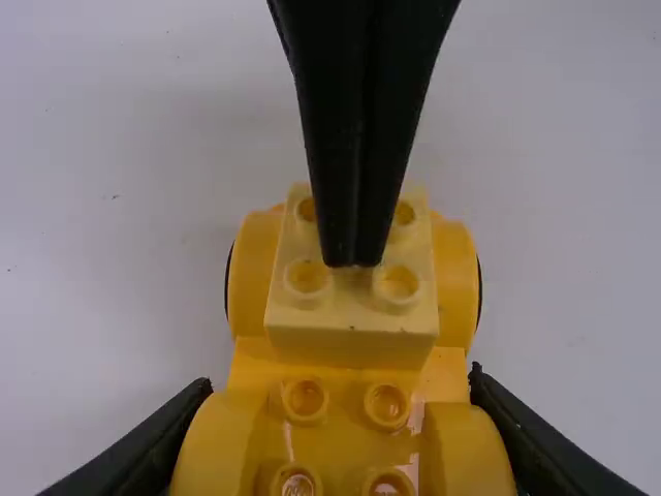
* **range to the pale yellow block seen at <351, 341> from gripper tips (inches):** 1.1
